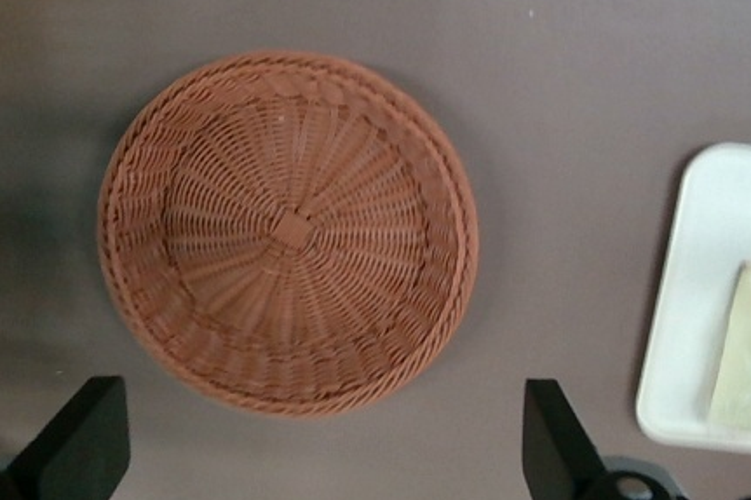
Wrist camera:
hand lateral shift for the basket seen at (290,213): left: 6 cm
the basket seen at (290,213) along-axis distance ahead of gripper: 39 cm
